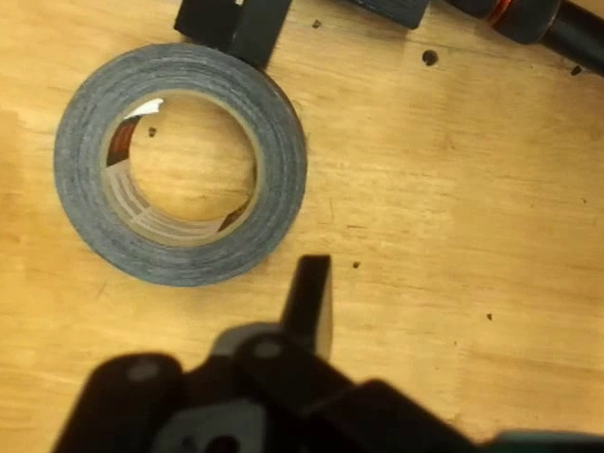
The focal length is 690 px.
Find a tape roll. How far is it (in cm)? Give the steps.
Location: (179, 252)
Edges: (66, 108), (292, 221)
Apparent span = √((292 − 66)² + (221 − 108)²) = 253 px
Physical span ≈ 12.6 cm
Depth = focal length × physical span ÷ apparent span = 690 × 12.6 ÷ 253 = 34.4 cm
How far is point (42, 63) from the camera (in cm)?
38.8
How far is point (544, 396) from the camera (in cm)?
45.6
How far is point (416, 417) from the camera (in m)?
0.091
